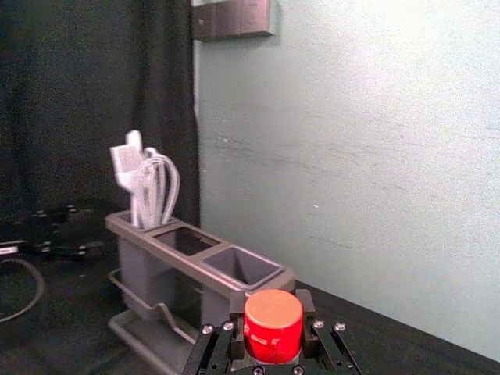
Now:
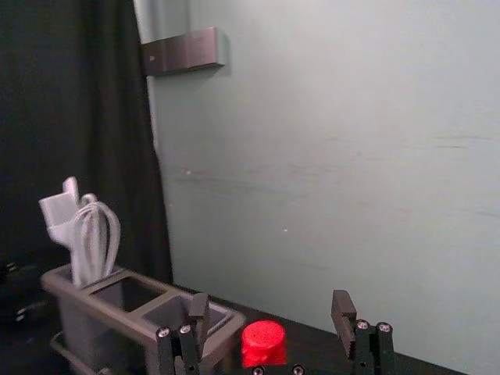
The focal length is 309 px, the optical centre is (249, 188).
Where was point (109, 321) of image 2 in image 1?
[172, 261]
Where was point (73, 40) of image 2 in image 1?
out of view
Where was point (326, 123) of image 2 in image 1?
[372, 103]
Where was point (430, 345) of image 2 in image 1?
[446, 332]
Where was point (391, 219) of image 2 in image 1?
[426, 206]
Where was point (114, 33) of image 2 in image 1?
out of view
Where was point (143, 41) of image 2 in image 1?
[194, 3]
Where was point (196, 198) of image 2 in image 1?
[230, 165]
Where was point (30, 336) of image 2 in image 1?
[83, 271]
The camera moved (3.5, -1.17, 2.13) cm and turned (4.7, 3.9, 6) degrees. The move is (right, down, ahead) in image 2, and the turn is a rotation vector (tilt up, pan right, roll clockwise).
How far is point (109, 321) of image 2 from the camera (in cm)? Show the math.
In image 1: (172, 261)
Lens distortion: small
Without the rotation = (172, 261) rotated by (-4.7, -3.9, -6) degrees = (157, 299)
Parallax in x = 157 − 109 = 48 px
Pixels from centre = 157 − 249 = -92 px
Depth = (focal length × move right − pixels from centre × move ahead) ÷ parallax = (309 × 3.5 − (-92) × 2.13) ÷ 48 = (1081.5 − (-195.96)) ÷ 48 = 1277.46 ÷ 48 = 26.6 cm
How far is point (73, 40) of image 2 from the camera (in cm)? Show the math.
In image 1: out of view, so can't triangulate
Depth by eye ≈ 78.0 cm
